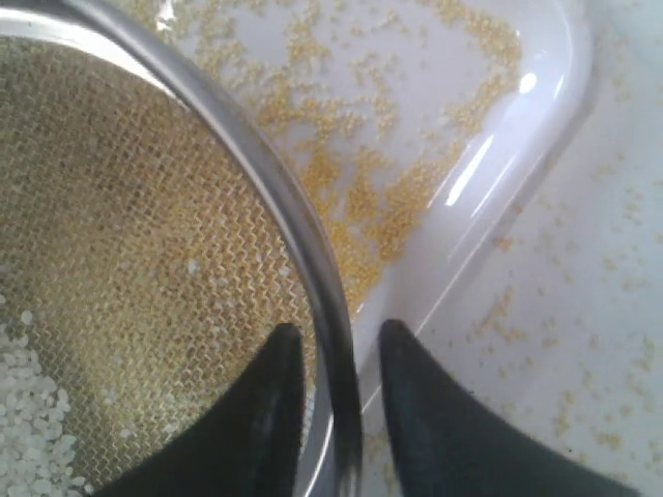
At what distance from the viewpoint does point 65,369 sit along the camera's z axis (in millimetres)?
155

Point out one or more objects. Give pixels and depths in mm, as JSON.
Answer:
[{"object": "tray", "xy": [517, 135], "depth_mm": 137}, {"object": "sieve", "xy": [259, 156], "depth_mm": 136}]

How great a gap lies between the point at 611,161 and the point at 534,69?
0.107 ft

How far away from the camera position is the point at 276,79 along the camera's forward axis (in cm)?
13.7

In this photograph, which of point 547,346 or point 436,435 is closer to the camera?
point 436,435

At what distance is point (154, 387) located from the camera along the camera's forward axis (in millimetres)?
152

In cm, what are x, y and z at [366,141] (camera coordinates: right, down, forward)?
(1.0, -2.4, 14.0)

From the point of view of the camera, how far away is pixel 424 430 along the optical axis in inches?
3.23

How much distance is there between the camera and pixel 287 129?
5.50 inches

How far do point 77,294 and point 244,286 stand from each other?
5.1 centimetres

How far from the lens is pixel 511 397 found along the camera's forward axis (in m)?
0.155

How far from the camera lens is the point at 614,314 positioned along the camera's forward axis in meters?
0.147

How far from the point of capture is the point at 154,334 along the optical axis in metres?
0.148

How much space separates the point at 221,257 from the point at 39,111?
63mm

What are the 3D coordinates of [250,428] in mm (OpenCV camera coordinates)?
(-12, 30, 76)

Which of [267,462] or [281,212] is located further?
[281,212]

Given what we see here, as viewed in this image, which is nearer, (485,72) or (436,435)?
(436,435)

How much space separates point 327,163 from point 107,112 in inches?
2.35
